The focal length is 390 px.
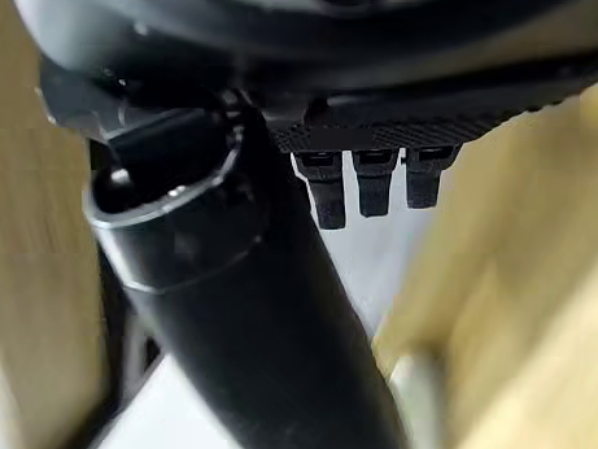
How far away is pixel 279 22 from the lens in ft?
0.158

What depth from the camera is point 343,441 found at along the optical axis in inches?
3.16

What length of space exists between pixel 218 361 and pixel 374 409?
38 millimetres

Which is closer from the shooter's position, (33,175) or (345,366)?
(345,366)

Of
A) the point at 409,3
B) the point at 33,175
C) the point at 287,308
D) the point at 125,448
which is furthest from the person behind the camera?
the point at 125,448

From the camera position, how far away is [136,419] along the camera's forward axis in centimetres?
45.6

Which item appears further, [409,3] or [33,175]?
[33,175]

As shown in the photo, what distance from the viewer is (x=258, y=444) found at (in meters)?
0.077

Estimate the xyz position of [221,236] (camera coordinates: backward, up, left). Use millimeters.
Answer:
(-60, -2, 12)

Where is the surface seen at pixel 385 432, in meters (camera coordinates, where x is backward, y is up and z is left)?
(-0.086, -0.047, -0.020)

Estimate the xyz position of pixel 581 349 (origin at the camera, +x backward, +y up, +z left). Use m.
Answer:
(-0.212, -0.072, -0.163)

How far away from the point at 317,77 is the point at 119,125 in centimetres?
2.9

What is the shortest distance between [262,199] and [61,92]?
0.109ft

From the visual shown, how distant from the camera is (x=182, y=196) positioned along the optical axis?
5.8 centimetres

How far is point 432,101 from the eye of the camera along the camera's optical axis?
5.8 centimetres

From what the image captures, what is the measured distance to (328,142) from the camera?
76 millimetres

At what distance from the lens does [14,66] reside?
0.644 ft

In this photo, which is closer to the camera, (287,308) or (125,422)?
(287,308)

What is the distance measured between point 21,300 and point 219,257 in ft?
0.845

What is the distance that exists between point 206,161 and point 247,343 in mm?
31

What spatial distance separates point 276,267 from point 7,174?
0.198m

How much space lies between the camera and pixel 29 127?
20.7cm

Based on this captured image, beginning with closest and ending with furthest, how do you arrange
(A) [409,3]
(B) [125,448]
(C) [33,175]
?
(A) [409,3]
(C) [33,175]
(B) [125,448]
